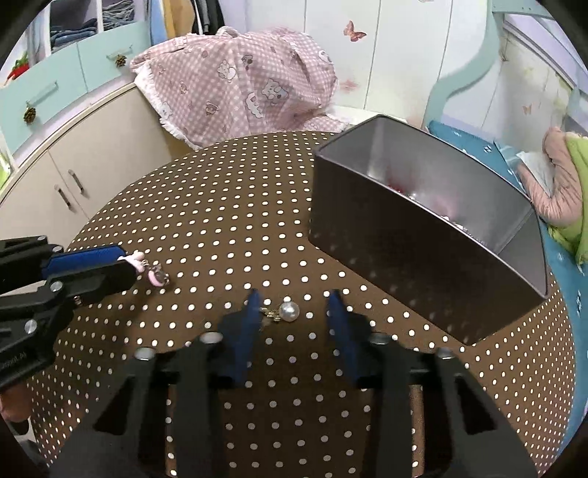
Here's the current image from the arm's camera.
Q: Measure the grey metal box @ x=422, y=243 to the pearl earring @ x=288, y=311, straight line. Give it in mm.
A: Around 78 mm, point to point.
Q: If you measured from the camera, would the grey metal box @ x=422, y=243 or the pearl earring @ x=288, y=311 be closer?
A: The nearer one is the grey metal box.
Q: Let me know the depth of the pink checked cloth @ x=242, y=81. Give it in mm.
A: Maybe 550 mm.
Q: what depth is the spot at pixel x=223, y=276 at
Give it in mm.
A: Approximately 139 mm.
Q: Please tell me the depth of the spot at pixel x=106, y=241 as seen from the camera. Give it in mm.
A: Its depth is about 155 mm.
